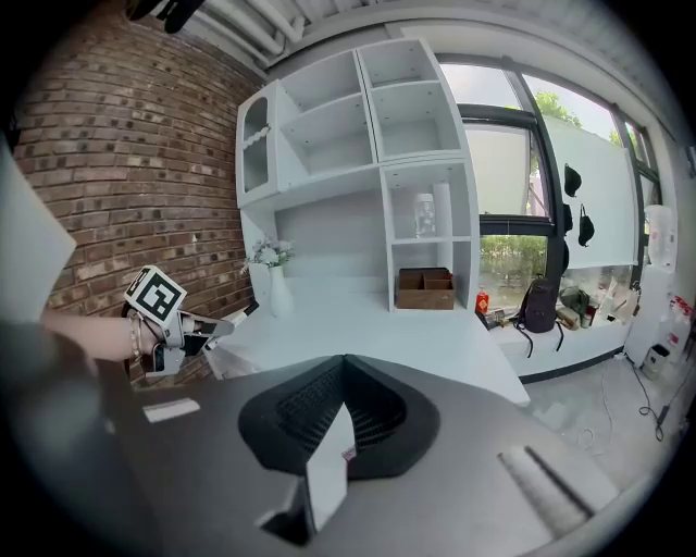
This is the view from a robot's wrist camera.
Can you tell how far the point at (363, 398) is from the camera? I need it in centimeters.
Roughly 8.2cm from the viewpoint.
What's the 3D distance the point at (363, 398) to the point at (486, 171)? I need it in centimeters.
roughly 152.4cm
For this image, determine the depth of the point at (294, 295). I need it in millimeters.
The camera is 886mm from the point at (294, 295).
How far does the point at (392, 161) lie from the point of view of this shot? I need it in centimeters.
About 45.6cm.
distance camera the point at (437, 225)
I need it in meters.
Depth: 0.728m.
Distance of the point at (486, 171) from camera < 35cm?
no
